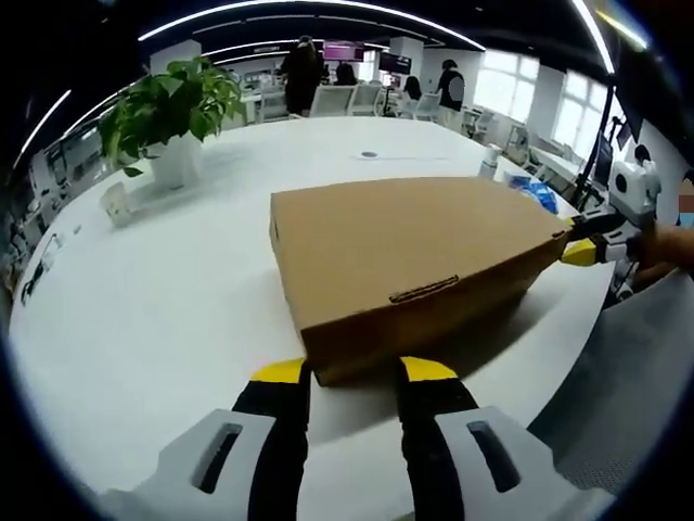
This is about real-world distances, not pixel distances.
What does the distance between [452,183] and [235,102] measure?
52.0cm

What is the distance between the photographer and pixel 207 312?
0.664 feet

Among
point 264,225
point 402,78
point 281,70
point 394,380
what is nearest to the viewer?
point 394,380

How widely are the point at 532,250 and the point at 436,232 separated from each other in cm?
8.5

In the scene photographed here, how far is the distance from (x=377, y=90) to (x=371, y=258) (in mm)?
3075

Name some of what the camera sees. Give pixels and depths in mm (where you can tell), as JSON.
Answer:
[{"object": "white bench", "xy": [174, 315], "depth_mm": 191}, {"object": "potted plant", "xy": [174, 114]}, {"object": "closed cardboard shoe box", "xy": [418, 255], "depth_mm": 124}]

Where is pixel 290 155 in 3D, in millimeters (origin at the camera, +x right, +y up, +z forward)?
(-162, 255, 518)

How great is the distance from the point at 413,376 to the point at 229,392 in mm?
159

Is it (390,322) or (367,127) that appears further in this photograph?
(367,127)

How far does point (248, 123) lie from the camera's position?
2665 millimetres

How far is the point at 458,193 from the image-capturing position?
201 mm

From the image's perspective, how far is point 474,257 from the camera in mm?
124

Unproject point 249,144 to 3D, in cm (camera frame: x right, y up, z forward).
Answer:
(-32.7, 35.1, 60.0)

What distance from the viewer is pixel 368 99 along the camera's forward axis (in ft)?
7.782

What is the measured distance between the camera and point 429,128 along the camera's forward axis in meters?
0.936

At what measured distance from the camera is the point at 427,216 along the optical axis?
0.161m

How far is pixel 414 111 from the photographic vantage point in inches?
101.91

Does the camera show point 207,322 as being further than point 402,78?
No
